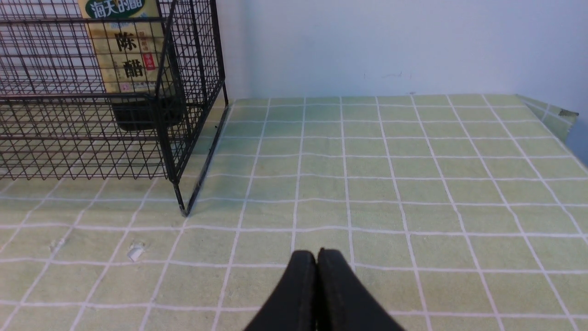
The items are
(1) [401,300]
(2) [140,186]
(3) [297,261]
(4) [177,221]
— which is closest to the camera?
(3) [297,261]

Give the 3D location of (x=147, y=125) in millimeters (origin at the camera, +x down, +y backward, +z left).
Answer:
(-49, -458, 161)

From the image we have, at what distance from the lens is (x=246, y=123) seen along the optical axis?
0.529m

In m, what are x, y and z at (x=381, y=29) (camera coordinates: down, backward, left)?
(-0.181, -0.537, -0.113)

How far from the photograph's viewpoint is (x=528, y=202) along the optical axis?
1.303 ft

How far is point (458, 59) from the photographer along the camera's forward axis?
0.561m

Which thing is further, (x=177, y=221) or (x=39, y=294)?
(x=177, y=221)

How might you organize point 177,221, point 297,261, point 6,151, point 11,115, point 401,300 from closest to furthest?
point 297,261 < point 401,300 < point 177,221 < point 6,151 < point 11,115

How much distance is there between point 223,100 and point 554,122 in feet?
1.583

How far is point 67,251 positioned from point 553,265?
1.293 ft

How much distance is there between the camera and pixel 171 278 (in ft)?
1.054

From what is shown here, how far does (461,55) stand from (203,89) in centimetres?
34.3

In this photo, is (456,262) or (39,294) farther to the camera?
(39,294)

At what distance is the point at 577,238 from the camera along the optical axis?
356 millimetres

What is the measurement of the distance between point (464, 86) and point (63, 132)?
0.528 metres

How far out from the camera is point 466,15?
0.527 meters

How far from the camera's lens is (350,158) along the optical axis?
459mm

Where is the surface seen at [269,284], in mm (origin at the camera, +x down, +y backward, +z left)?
(87, -315, 18)

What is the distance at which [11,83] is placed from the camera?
58.1 cm

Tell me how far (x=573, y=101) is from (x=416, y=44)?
25.1 centimetres

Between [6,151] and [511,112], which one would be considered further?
[511,112]

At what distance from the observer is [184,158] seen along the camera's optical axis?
0.390 m

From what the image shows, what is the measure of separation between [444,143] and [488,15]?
18.4 centimetres
